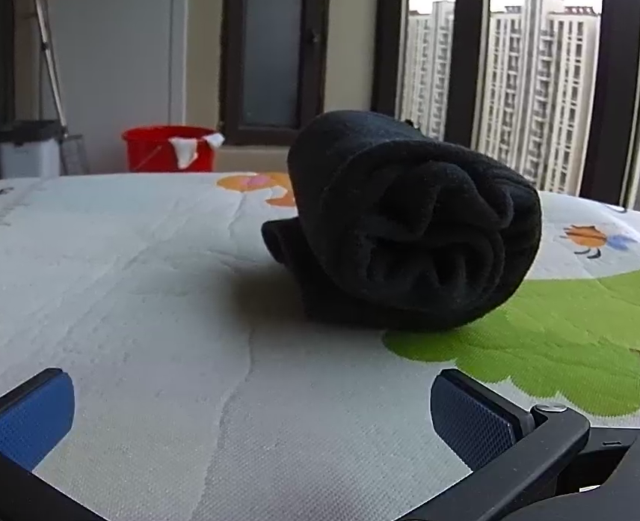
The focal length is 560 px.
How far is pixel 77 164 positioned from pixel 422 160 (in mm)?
1895

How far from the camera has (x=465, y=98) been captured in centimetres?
167.8

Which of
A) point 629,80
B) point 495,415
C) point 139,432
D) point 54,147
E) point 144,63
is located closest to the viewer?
point 495,415

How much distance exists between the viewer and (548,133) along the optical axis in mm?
1340

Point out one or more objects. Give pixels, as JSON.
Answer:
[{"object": "printed mat", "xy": [114, 283]}]

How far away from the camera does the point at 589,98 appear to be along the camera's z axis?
115.3cm

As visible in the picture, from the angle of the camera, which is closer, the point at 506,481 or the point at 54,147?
the point at 506,481

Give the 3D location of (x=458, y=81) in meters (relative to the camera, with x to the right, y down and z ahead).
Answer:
(0.450, -0.558, 1.675)

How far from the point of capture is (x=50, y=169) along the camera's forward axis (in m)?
1.63

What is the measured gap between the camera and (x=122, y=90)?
2.06 metres

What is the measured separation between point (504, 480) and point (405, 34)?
234.1 centimetres

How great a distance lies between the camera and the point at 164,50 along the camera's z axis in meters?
2.06

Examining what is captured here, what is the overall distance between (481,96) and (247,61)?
102.7cm

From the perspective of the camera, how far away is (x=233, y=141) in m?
2.29

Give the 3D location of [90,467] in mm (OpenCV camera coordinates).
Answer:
(-80, 76, 180)

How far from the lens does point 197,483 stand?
18.2 centimetres

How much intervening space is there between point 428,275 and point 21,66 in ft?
7.22

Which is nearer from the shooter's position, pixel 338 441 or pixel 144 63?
pixel 338 441
